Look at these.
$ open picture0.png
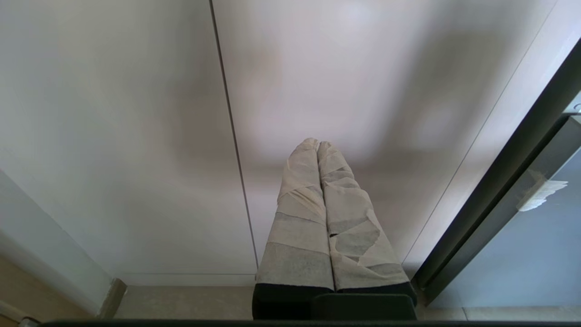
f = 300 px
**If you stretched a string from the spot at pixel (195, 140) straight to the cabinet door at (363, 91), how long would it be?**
The real-world distance between the spot at pixel (195, 140) and the cabinet door at (363, 91) is approximately 0.313 metres.

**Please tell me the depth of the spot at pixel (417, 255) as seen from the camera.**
The spot at pixel (417, 255) is at a depth of 0.931 metres.

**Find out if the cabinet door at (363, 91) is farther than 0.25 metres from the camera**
yes

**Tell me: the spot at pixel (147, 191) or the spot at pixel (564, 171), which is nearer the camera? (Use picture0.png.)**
Out of the spot at pixel (147, 191) and the spot at pixel (564, 171), closest to the camera is the spot at pixel (564, 171).

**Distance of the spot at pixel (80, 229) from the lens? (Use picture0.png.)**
In camera coordinates, the spot at pixel (80, 229) has a depth of 0.756 metres.

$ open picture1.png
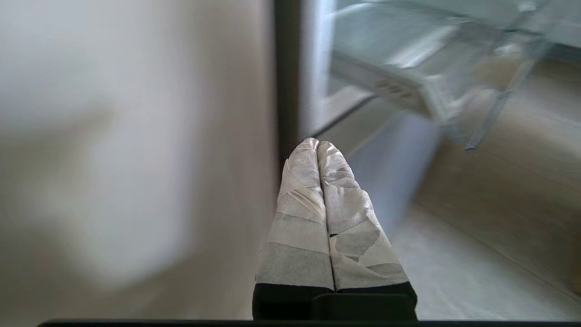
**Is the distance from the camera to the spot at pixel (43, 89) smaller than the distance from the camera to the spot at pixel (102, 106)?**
yes

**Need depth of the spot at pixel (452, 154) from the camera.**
The spot at pixel (452, 154) is at a depth of 1.543 metres.

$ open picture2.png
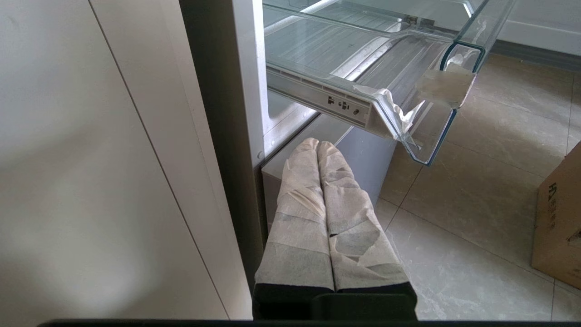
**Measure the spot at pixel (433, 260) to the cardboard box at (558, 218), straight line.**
Between the spot at pixel (433, 260) and the cardboard box at (558, 218), the distance is 0.489 metres.

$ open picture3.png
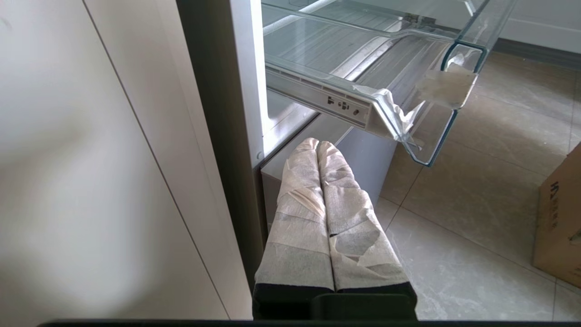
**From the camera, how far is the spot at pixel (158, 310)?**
In camera coordinates, the spot at pixel (158, 310) has a depth of 0.375 metres.

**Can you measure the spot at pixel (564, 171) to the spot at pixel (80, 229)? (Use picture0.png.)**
The segment joining the spot at pixel (564, 171) and the spot at pixel (80, 229) has a length of 1.059 metres.

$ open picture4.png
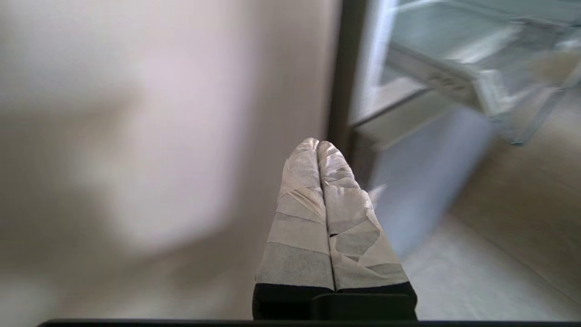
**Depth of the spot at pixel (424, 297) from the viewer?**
Measured from the camera, the spot at pixel (424, 297) is 1.064 metres away.

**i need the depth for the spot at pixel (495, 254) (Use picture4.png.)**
The spot at pixel (495, 254) sits 1.141 metres from the camera.

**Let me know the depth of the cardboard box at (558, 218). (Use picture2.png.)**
The distance from the camera to the cardboard box at (558, 218) is 1.130 metres.

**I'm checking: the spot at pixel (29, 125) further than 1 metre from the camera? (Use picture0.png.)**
no

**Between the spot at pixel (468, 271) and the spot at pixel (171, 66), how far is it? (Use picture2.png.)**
The distance separating the spot at pixel (171, 66) and the spot at pixel (468, 271) is roughly 1.303 metres.

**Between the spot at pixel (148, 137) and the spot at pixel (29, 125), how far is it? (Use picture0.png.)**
The spot at pixel (29, 125) and the spot at pixel (148, 137) are 0.198 metres apart.

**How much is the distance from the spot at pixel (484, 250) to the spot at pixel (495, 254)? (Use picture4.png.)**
The straight-line distance between the spot at pixel (484, 250) and the spot at pixel (495, 254) is 0.038 metres.

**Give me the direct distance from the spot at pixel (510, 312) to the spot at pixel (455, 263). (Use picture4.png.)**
The segment joining the spot at pixel (510, 312) and the spot at pixel (455, 263) has a length of 0.227 metres.

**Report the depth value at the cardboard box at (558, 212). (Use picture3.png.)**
From the lens, the cardboard box at (558, 212) is about 1.145 metres away.

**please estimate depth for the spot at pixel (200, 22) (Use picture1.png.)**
The distance between the lens and the spot at pixel (200, 22) is 0.234 metres.

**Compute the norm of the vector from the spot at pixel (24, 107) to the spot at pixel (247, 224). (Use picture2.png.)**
The direct distance between the spot at pixel (24, 107) and the spot at pixel (247, 224) works out to 0.351 metres.

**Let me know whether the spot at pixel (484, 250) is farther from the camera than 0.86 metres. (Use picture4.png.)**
yes

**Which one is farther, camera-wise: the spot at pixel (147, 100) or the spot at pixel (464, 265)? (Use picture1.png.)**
Between the spot at pixel (147, 100) and the spot at pixel (464, 265), the greater distance from the camera belongs to the spot at pixel (464, 265).

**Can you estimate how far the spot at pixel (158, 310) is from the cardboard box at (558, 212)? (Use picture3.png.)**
Measured in 3D, the distance from the cardboard box at (558, 212) to the spot at pixel (158, 310) is 1.432 metres.

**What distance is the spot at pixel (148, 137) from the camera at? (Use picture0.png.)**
Along the camera's viewing axis, the spot at pixel (148, 137) is 0.543 metres out.

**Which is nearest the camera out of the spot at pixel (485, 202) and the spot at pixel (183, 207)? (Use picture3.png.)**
Comparing the spot at pixel (485, 202) with the spot at pixel (183, 207), the nearer to the camera is the spot at pixel (183, 207).

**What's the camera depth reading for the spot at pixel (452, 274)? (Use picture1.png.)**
Relative to the camera, the spot at pixel (452, 274) sits at a depth of 1.135 metres.

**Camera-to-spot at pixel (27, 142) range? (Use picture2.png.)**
The scene depth at the spot at pixel (27, 142) is 0.183 metres.

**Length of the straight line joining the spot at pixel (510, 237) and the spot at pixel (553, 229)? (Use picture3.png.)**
distance from the spot at pixel (510, 237) to the spot at pixel (553, 229) is roughly 0.152 metres

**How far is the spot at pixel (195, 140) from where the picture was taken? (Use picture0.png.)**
The scene depth at the spot at pixel (195, 140) is 0.553 metres.

